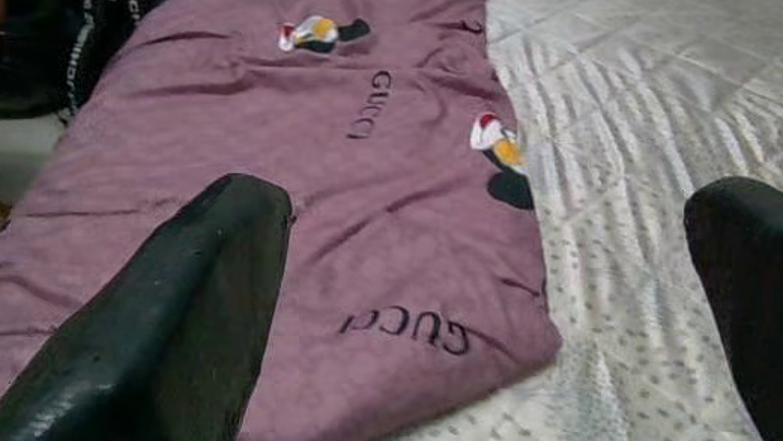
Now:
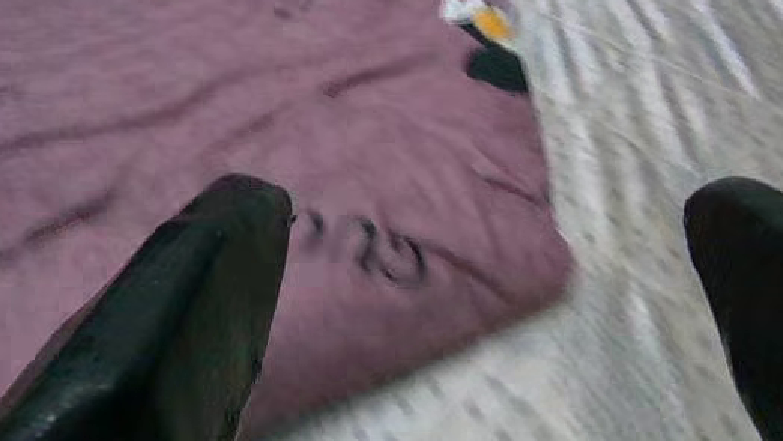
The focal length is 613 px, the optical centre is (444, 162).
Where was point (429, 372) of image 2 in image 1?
[468, 410]
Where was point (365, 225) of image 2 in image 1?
[434, 317]
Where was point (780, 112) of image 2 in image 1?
hidden
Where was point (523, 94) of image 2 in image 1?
[529, 210]
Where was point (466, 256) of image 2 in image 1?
[493, 337]
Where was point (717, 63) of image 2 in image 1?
[672, 182]
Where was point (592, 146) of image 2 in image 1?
[577, 250]
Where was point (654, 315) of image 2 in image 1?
[612, 375]
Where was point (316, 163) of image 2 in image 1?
[394, 268]
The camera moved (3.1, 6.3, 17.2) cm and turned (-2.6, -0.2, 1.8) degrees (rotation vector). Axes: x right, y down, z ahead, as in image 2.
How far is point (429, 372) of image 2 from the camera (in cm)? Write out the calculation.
Match in image 1: (468, 410)
Lens distortion: small
Without the rotation = (468, 410) rotated by (2.6, 0.2, -1.8) degrees = (477, 377)
Parallax in x = 477 − 429 = 48 px
Pixels from centre = 477 − 444 = 33 px
Depth = (focal length × move right − pixels from centre × move ahead) / parallax = (613 × 3.1 − 33 × 17.2) / 48 = (1900.3 − 567.6) / 48 = 1332.7 / 48 = 27.8 cm
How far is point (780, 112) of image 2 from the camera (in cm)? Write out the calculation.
Match in image 1: hidden, so can't triangulate
Depth by eye ≈ 44.5 cm
